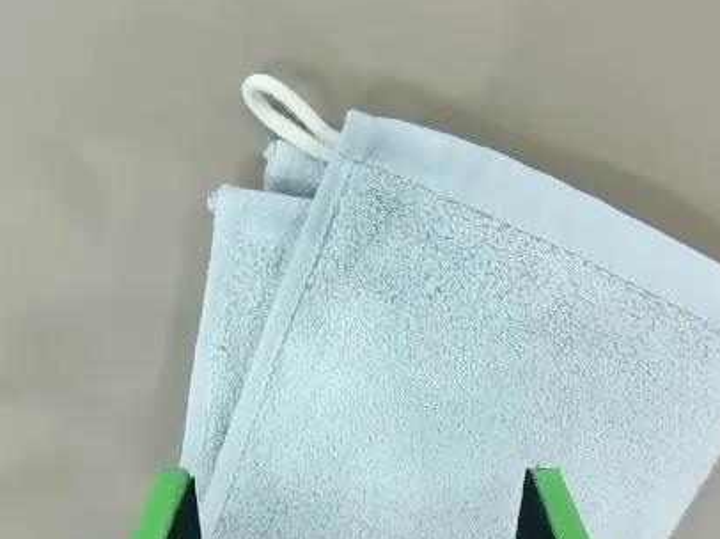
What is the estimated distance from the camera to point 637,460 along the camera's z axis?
0.692 ft

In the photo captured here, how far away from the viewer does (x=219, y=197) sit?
7.89 inches

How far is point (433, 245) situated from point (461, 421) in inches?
2.42

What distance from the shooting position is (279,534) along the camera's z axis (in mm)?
225

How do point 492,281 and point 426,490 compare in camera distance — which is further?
point 426,490

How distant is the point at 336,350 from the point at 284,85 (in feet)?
0.28

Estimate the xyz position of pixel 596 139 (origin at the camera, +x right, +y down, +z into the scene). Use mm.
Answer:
(76, -43, 196)

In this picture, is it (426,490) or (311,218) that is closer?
(311,218)

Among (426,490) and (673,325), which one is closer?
(673,325)

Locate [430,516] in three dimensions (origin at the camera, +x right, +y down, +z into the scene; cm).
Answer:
(2.6, 8.9, 22.1)

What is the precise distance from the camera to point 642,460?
21.1 centimetres

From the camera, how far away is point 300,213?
19.8 cm

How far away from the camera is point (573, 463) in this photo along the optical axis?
21.3 centimetres

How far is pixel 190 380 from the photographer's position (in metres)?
0.23

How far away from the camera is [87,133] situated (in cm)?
20.6

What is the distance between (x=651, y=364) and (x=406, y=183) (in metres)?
0.10

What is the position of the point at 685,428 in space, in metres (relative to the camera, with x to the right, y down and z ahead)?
(0.117, 0.055, 0.206)

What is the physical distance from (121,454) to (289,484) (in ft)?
0.24

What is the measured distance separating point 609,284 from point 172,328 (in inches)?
5.86

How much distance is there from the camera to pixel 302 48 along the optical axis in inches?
7.69

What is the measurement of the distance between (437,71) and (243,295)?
94mm
